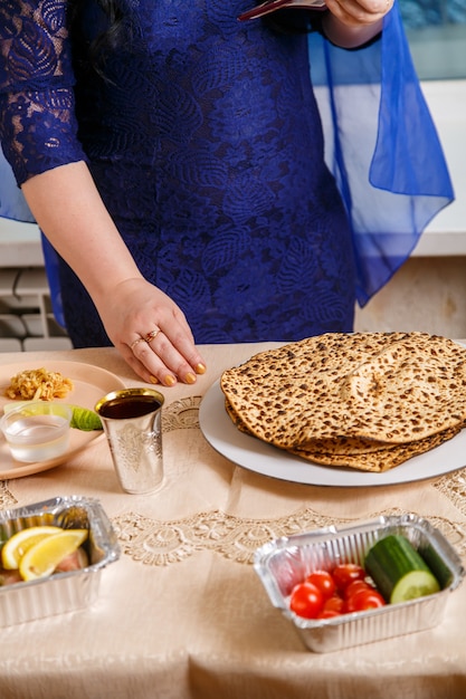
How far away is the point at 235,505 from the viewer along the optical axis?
111 centimetres

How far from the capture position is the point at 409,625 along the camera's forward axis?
2.84 ft

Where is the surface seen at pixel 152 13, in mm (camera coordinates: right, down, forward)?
(-134, -560, 1545)

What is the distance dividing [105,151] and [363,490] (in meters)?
0.87

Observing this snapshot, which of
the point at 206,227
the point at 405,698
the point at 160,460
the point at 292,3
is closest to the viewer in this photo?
the point at 405,698

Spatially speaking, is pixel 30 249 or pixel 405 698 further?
pixel 30 249

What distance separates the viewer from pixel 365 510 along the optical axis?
108 centimetres

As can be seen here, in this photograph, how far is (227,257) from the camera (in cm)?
173

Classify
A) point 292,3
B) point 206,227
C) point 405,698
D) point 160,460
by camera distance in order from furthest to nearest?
point 206,227, point 292,3, point 160,460, point 405,698

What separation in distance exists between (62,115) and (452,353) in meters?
0.74

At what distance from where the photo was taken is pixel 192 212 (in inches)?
66.9

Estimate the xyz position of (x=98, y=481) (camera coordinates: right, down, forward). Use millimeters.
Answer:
(-171, 169, 1185)

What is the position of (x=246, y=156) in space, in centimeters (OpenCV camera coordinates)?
(2, -35, 168)

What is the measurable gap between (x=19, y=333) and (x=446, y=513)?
213cm

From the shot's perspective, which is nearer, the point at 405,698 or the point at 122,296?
the point at 405,698

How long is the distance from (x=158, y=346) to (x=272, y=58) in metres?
0.58

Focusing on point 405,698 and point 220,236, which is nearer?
point 405,698

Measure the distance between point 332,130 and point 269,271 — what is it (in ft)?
1.41

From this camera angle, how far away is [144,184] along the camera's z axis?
5.54 feet

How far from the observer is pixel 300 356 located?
4.42 ft

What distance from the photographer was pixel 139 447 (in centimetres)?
111

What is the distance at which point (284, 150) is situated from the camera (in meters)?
1.71

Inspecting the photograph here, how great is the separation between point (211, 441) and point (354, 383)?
206mm
